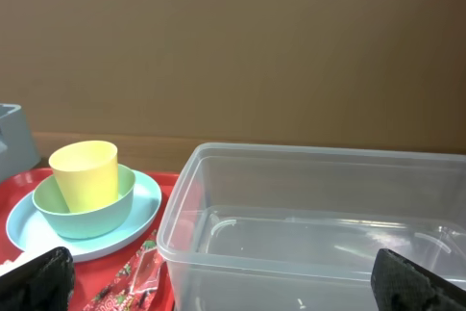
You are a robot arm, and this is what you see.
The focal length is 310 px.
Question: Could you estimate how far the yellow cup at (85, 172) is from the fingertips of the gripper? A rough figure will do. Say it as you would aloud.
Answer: Eleven inches.

